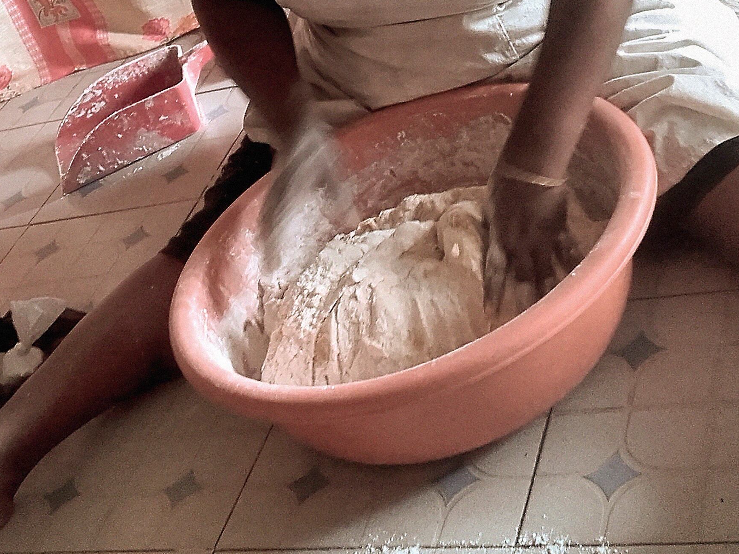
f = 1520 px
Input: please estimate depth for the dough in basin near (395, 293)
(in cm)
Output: 151.3 centimetres
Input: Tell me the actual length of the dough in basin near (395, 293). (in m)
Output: 0.347 metres
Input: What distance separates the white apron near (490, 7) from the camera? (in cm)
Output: 161.6 centimetres
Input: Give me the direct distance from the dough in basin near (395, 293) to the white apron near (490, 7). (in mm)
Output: 327 millimetres
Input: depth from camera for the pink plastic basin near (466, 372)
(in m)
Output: 1.329 metres
